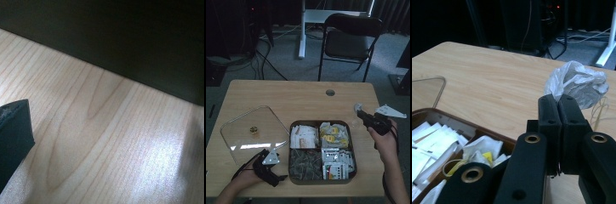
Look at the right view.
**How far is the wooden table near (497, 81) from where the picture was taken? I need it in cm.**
45.8 centimetres

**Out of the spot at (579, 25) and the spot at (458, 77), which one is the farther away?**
the spot at (579, 25)

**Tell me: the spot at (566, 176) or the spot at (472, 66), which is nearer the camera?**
the spot at (566, 176)

